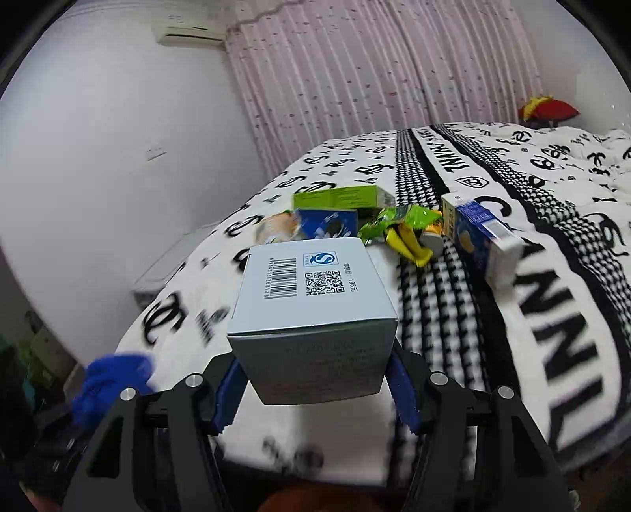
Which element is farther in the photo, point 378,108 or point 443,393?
point 378,108

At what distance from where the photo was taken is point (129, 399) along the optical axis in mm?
55

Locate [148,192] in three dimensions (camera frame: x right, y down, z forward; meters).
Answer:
(-1.098, -0.532, 1.231)

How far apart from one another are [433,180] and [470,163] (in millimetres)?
180

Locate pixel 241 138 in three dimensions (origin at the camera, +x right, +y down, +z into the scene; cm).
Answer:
(-75.5, -134.0, 204.7)

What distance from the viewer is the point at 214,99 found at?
1641 mm

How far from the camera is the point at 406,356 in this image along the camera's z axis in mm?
90

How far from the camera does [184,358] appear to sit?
0.829 ft

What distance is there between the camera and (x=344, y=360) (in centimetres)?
9.3

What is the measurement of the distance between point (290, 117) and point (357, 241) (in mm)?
2485

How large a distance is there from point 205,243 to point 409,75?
7.060 feet

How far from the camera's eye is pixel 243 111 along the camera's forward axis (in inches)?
79.70

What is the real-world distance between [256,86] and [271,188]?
6.537ft

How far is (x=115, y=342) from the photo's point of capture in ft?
3.270

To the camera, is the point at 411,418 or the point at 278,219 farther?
the point at 278,219

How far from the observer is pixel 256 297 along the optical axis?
3.79 inches

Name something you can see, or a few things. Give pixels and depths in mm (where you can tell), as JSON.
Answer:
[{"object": "grey-blue box", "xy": [311, 307], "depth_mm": 90}, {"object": "green box", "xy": [343, 196], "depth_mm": 322}, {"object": "blue carton", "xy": [480, 240], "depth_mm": 191}, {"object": "red cushion", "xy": [548, 110]}]

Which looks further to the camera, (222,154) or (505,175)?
(222,154)
